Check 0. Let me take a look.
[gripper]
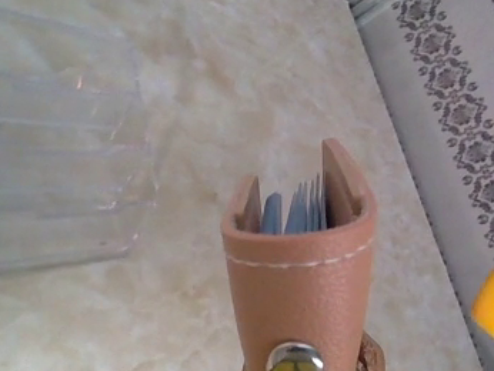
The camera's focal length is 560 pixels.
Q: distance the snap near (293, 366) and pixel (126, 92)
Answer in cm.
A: ~37.7 centimetres
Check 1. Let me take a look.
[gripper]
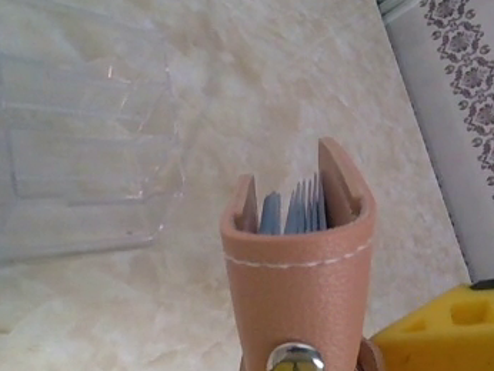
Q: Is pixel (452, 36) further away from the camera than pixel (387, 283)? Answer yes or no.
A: Yes
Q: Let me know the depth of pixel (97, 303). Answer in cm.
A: ~31.6 centimetres
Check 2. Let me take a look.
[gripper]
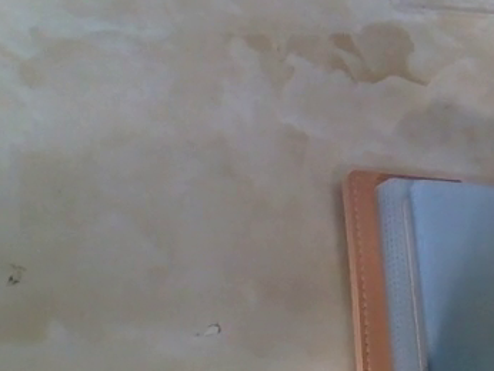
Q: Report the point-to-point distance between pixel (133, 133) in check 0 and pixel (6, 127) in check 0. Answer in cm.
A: ~9.2 centimetres
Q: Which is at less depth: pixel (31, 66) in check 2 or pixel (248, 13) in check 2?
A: Pixel (31, 66) in check 2
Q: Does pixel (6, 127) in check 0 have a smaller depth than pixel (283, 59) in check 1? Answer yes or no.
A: Yes
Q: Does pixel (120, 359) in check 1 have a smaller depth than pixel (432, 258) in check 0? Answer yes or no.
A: Yes
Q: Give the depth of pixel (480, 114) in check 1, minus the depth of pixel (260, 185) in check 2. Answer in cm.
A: 58.6 centimetres
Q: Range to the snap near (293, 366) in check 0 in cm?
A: ~6.5 centimetres
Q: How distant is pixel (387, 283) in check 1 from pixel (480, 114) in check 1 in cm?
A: ~36.4 centimetres
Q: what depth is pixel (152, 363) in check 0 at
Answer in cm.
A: ~33.5 centimetres
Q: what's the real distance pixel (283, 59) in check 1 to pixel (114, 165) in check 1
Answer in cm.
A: ~26.2 centimetres
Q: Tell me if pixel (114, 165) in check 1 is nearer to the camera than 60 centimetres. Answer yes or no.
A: Yes
